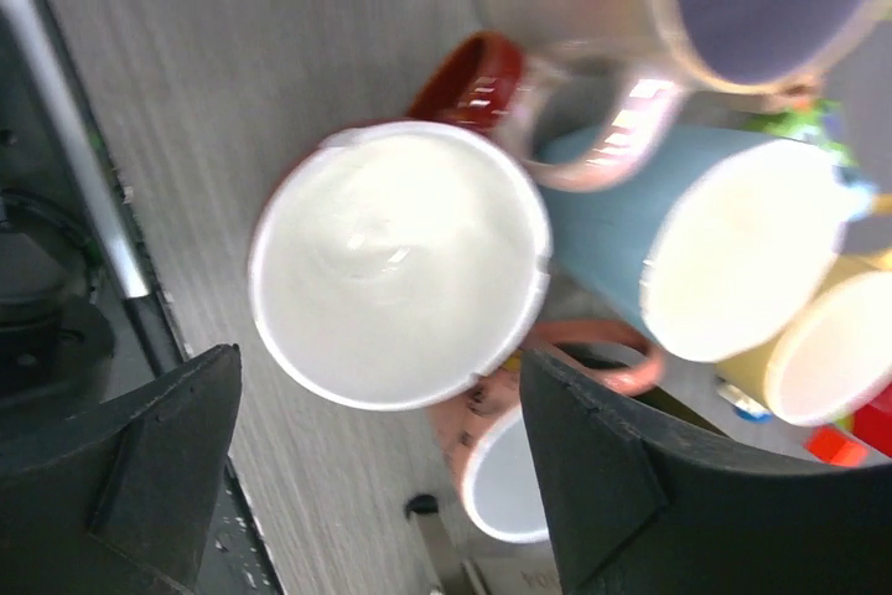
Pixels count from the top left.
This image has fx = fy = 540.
> Range to the handle near (636, 374), in centimeters?
Approximately 24.2 cm.
> Please work out how wide the cup near (399, 259) is. Give it in centimeters.
Approximately 10.8 cm.
